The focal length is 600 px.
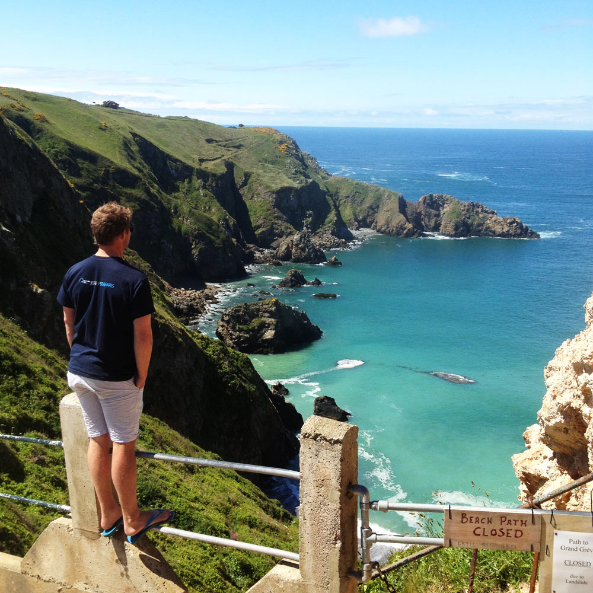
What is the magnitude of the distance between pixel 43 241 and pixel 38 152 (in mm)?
11220

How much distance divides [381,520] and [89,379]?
107 ft

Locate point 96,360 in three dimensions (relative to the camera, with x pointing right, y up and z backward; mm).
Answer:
(-1677, -536, -5062)

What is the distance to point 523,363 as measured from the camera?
2489 inches

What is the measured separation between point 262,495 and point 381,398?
30.5 meters

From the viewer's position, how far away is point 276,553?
488 centimetres

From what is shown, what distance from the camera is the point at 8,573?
5914 millimetres

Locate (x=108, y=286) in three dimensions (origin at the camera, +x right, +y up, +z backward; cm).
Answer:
(-157, 8, -501)

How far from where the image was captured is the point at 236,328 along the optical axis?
66188 millimetres

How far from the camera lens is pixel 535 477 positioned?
10938mm

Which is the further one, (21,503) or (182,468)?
(182,468)

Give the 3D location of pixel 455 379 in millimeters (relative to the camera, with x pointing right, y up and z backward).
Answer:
(15545, -8164, -59031)

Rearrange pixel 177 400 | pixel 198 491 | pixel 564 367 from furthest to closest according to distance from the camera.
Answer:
pixel 177 400 → pixel 198 491 → pixel 564 367

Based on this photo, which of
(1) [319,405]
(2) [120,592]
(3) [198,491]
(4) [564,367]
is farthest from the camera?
(1) [319,405]

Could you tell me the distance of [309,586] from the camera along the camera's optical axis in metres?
4.78

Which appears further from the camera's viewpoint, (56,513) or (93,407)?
(56,513)

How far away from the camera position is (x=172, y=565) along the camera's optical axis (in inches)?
444

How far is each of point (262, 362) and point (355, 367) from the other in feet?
31.8

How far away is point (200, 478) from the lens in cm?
2016

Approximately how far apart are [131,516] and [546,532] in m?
3.38

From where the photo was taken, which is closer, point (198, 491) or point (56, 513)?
point (56, 513)

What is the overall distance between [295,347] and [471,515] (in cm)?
6287

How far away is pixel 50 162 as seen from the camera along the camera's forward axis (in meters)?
43.6
